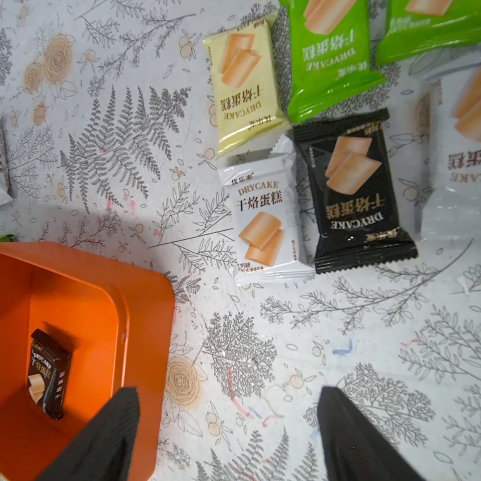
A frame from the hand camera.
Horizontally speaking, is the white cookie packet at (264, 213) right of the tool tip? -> yes
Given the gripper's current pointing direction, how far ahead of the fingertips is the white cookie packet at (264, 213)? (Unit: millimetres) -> 109 millimetres
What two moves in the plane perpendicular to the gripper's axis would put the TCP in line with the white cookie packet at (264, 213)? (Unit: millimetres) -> right 23 millimetres, then up 24 millimetres
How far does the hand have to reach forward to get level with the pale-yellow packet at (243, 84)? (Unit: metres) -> 0.148 metres
